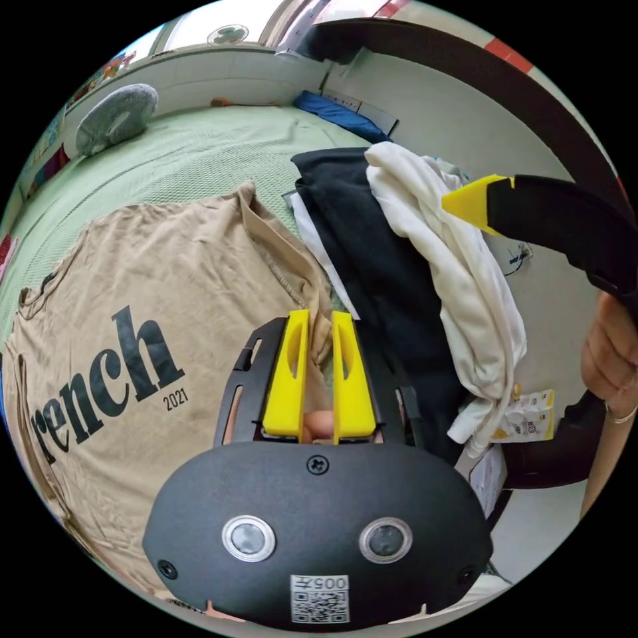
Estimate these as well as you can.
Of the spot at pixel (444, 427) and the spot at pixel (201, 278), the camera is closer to the spot at pixel (444, 427).
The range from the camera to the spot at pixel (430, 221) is 11.7 cm.
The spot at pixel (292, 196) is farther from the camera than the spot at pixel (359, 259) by 5.4 cm.
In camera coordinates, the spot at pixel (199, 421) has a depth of 12.6 cm.
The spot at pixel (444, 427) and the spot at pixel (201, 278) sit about 26.3 cm from each other.
